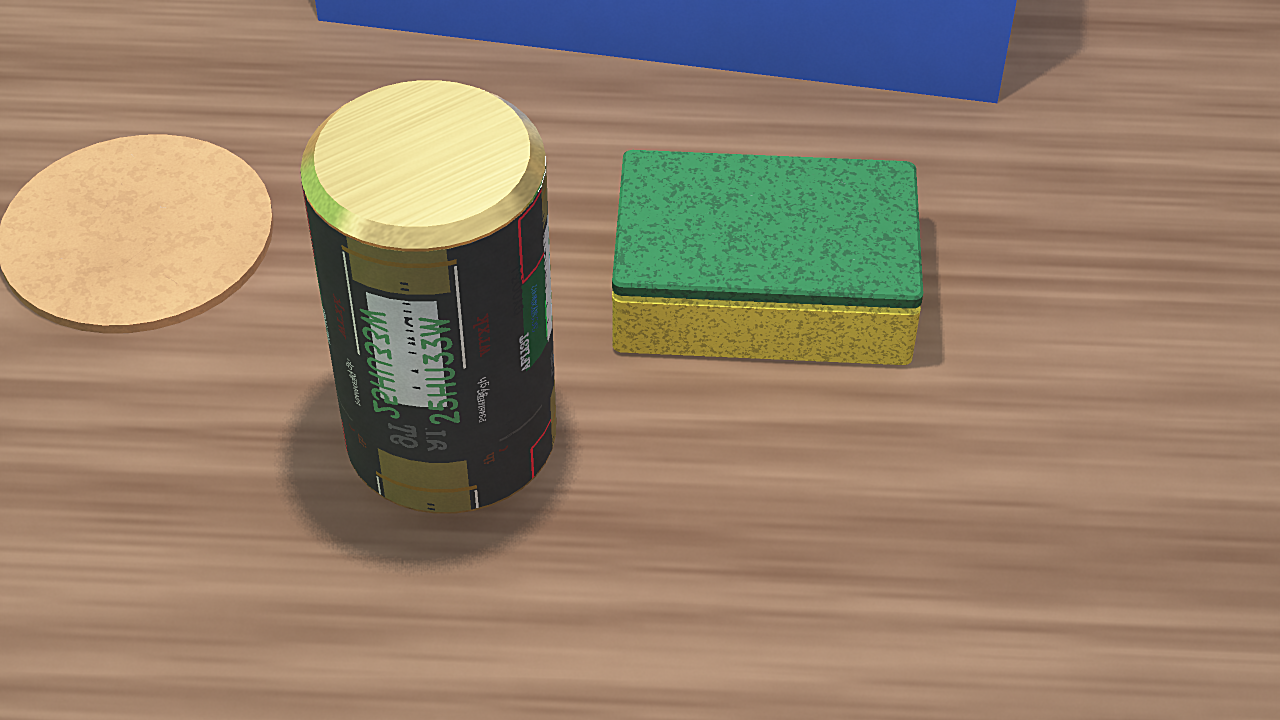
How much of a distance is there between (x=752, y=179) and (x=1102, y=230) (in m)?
0.129

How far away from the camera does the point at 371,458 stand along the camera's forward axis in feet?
1.922

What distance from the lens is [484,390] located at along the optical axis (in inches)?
21.89

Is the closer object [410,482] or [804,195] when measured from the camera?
[410,482]

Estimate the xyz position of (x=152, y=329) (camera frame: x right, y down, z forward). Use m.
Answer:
(-0.161, -0.010, 0.648)

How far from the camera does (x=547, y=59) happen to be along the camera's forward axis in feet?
2.430

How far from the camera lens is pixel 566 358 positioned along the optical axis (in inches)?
25.24

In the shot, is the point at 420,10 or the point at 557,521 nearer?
the point at 557,521

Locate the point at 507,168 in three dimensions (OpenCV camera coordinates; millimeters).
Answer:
(-35, -51, 523)

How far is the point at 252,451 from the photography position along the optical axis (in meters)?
0.615

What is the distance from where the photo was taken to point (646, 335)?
0.633 meters

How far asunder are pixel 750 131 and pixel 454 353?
0.699ft

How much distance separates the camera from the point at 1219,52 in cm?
74.6

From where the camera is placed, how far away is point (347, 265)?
0.522 m

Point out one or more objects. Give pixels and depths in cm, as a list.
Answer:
- can (436, 291): 52.1 cm

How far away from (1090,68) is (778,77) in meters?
0.118

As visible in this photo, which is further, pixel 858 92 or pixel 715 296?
pixel 858 92

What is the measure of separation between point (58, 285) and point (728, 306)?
22.5 cm
